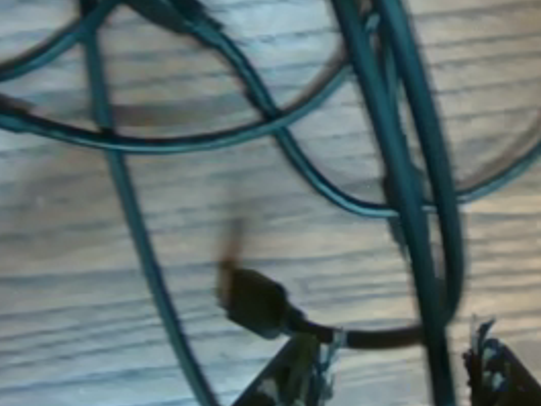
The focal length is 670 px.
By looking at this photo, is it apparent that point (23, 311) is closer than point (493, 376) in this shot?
No

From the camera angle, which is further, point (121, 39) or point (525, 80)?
point (525, 80)

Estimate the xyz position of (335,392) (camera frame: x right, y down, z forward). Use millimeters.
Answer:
(22, 62, 223)

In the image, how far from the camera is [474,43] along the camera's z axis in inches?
8.12

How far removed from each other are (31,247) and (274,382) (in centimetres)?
13.5

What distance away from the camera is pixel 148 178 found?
0.199m

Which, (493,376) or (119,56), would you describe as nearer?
(493,376)

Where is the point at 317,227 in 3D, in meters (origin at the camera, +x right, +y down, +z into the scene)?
(0.015, 0.007, 0.210)

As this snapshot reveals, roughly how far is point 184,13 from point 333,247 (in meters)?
0.084

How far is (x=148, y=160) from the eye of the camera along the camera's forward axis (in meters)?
0.198

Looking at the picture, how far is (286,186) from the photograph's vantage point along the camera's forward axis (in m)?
0.206

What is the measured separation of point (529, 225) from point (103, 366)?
14.2 centimetres

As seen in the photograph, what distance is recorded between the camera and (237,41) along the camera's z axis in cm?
19.5

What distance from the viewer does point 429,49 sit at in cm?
20.5

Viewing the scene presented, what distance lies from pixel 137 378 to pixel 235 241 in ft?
0.158

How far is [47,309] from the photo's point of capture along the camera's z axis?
7.98 inches

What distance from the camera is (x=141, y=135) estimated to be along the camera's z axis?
0.646ft

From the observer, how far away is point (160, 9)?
0.187 metres

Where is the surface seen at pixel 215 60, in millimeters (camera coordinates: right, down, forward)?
(-15, -41, 196)

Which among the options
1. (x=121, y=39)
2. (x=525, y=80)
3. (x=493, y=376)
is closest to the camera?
(x=493, y=376)

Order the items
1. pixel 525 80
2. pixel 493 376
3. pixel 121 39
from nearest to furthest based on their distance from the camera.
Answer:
1. pixel 493 376
2. pixel 121 39
3. pixel 525 80
